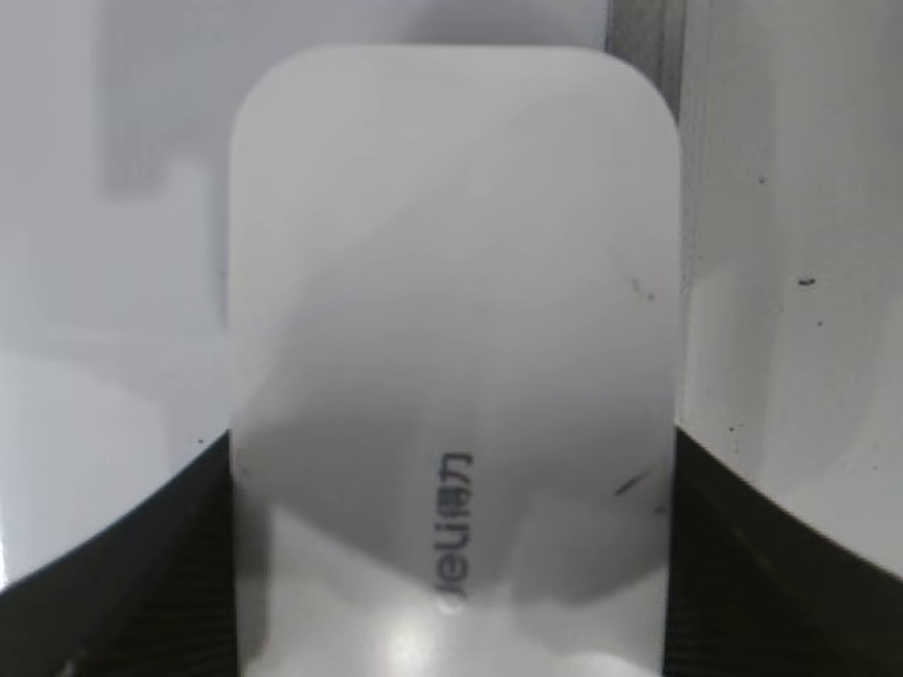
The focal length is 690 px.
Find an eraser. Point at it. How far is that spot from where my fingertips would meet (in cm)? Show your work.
Where the fingertips would meet: at (448, 457), depth ≈ 12.1 cm
Eraser: at (452, 282), depth ≈ 9.4 cm
Ahead = object depth - fingertip depth = 9.4 - 12.1 = -2.7 cm
Right of the fingertips ≈ 0.1 cm
Down from the fingertips ≈ -2.9 cm
Distance = sqrt(ahead^2 + right^2 + down^2) = sqrt((-2.7)^2 + 0.1^2 + (-2.9)^2) = 4.0 cm
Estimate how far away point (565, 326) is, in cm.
9.4
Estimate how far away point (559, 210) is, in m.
0.094
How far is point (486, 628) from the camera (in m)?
0.096
